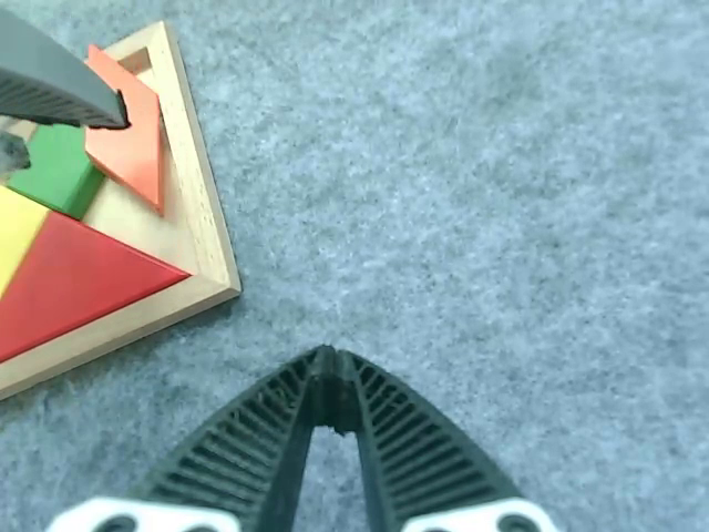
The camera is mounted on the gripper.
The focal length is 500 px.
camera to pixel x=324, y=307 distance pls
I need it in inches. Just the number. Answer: 6.3
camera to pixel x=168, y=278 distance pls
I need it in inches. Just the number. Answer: 6.5
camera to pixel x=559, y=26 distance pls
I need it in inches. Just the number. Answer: 6.5
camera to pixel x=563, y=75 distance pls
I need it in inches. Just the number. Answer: 6.3
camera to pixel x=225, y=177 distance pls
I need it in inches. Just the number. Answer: 7.2
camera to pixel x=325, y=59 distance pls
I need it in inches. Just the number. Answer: 7.3
